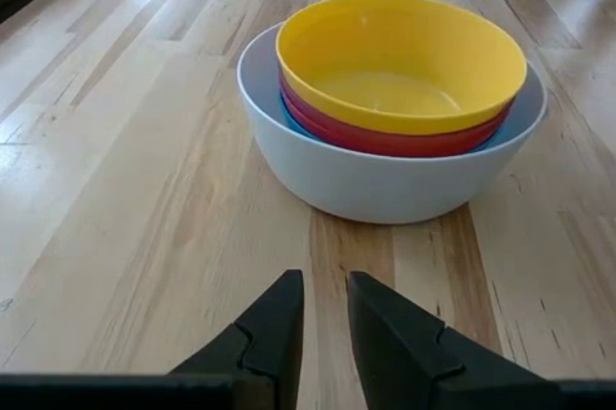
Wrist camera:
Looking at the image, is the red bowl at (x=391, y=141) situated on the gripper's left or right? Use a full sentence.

The side of the gripper that the red bowl at (x=391, y=141) is on is the right.

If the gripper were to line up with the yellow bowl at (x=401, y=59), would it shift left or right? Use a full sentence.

Relative to the end effector, the yellow bowl at (x=401, y=59) falls on the right.

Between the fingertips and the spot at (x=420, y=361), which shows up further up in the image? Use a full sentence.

The fingertips are further up in the image.

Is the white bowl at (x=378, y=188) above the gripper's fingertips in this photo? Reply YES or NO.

YES.

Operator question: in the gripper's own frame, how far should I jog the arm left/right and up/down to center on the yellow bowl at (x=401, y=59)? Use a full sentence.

The alignment correction needed for the yellow bowl at (x=401, y=59) in the gripper's own frame is 2.2 in right and 2.5 in up.

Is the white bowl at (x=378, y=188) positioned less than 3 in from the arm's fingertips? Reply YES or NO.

NO

